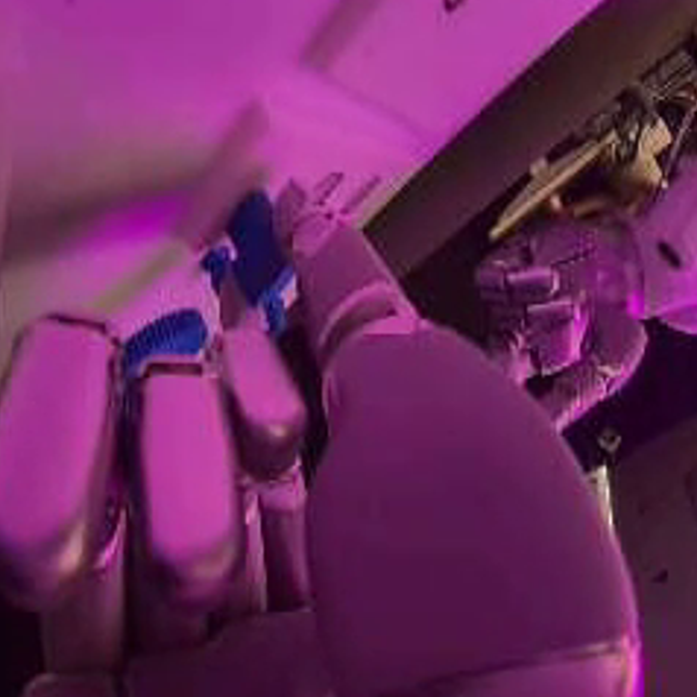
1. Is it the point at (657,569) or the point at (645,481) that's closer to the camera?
The point at (657,569).
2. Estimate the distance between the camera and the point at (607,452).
2.52m.
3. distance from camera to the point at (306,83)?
0.10m.
